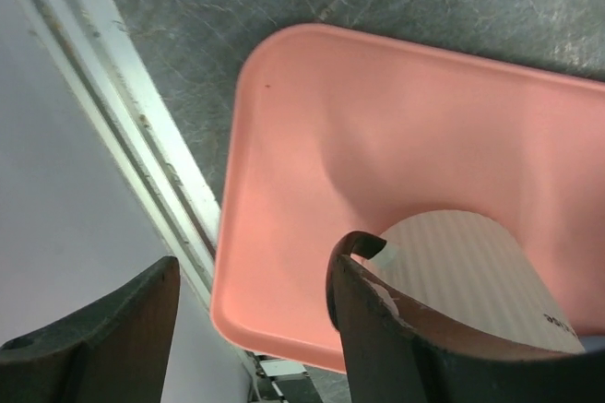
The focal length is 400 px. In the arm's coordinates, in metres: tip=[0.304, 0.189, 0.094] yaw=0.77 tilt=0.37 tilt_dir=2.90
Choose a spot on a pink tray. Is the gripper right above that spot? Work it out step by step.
Pink tray: at (390, 129)
Where the gripper would land: (285, 169)
Gap right in the image ≈ 0.051 m
Gap up in the image ≈ 0.026 m
Image right, in the arm's axes = (cos(yaw), sin(yaw)) = (cos(0.77), sin(0.77)) = (0.718, 0.696)
Image up, in the arm's axes = (-sin(yaw), cos(yaw)) = (-0.696, 0.718)
Move = gap right · image right + gap up · image up = 0.051 · (0.718, 0.696) + 0.026 · (-0.696, 0.718) = (0.019, 0.054) m
Goal = tip + move = (0.304, 0.189) + (0.019, 0.054) = (0.323, 0.243) m
Length of the move = √(0.019² + 0.054²) = 0.057 m
Lined up (within 0.02 m)? 0.057 ≥ 0.02, so no
